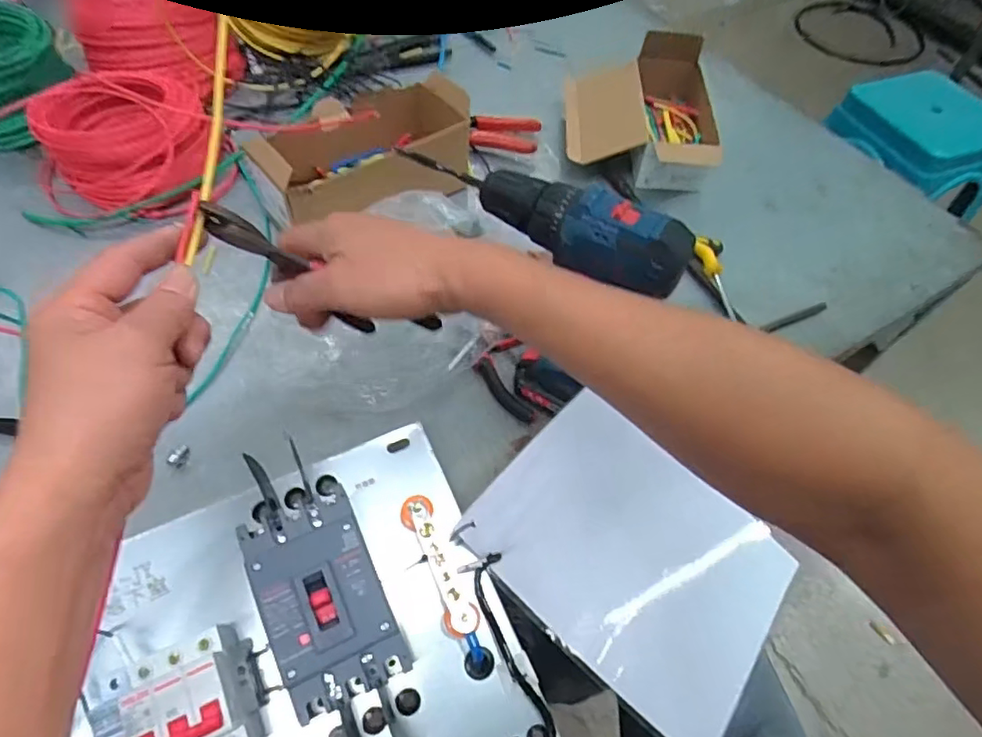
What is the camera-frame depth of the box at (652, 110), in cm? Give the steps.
Edge pixels: (649, 31), (648, 190)
Physical size across the line of sight ≈ 20.7 cm
Apparent size = sqrt((649 - 648)^2 + (190 - 31)^2) = 159 px
Focal length ≈ 580 px
Distance = focal length * physical size / apparent size = 580 * 20.7 / 159 = 75.5 cm
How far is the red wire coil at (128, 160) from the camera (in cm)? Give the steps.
Edge pixels: (27, 124), (209, 124)
Physical size across the line of sight ≈ 21.8 cm
Apparent size = 209 - 27 = 182 px
Distance = focal length * physical size / apparent size = 580 * 21.8 / 182 = 69.5 cm
